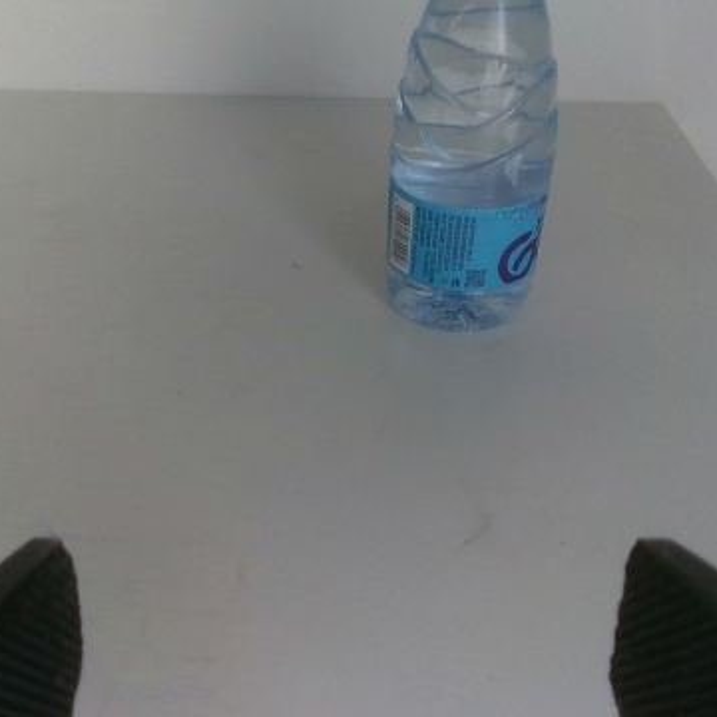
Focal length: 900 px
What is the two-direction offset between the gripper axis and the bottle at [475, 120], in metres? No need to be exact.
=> Right 0.06 meters and up 0.04 meters.
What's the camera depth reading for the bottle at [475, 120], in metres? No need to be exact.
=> 0.33 meters.
